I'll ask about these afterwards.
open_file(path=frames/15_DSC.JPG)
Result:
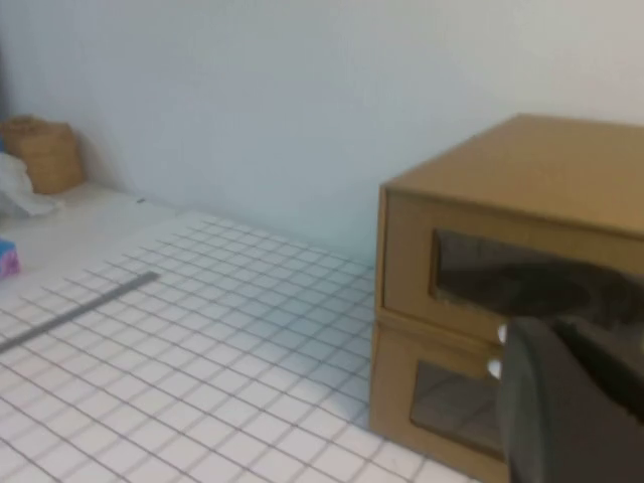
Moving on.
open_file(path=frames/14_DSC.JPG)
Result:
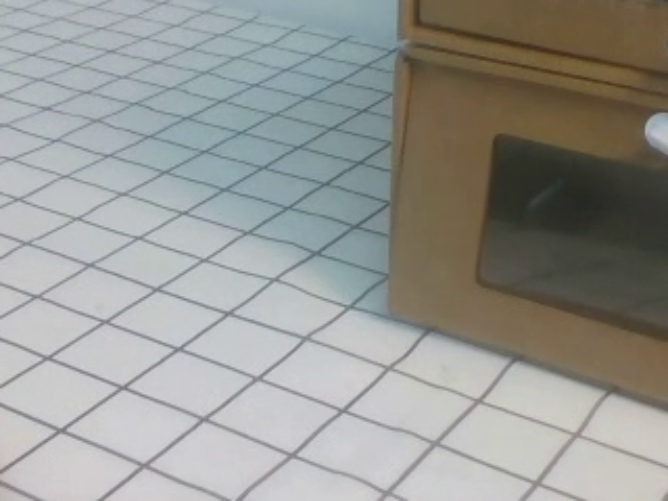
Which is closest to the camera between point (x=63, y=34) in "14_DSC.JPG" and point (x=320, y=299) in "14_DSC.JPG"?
Point (x=320, y=299) in "14_DSC.JPG"
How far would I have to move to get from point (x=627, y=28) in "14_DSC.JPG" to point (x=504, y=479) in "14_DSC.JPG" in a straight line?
19.1 centimeters
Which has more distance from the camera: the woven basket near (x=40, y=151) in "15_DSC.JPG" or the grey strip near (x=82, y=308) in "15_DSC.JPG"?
The woven basket
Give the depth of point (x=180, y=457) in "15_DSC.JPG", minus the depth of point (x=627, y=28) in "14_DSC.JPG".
12.3 centimeters
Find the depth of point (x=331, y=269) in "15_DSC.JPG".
104.3 centimeters
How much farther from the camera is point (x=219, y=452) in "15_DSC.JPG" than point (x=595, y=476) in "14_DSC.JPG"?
10.8 centimeters
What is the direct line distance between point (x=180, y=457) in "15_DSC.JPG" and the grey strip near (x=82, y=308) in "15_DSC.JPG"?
38.1 centimeters
